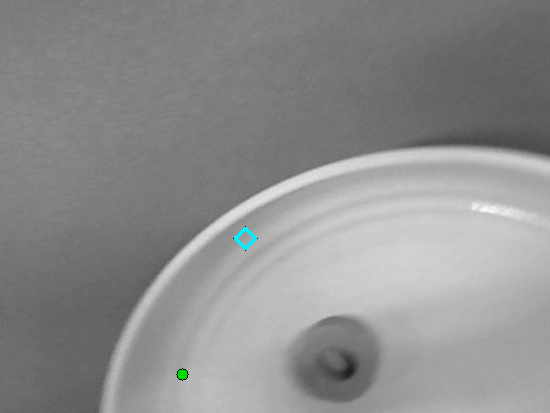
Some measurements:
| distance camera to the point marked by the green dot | 19.5 centimeters. |
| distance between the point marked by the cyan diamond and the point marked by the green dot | 5.1 centimeters. |
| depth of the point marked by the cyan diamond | 17.4 centimeters. |
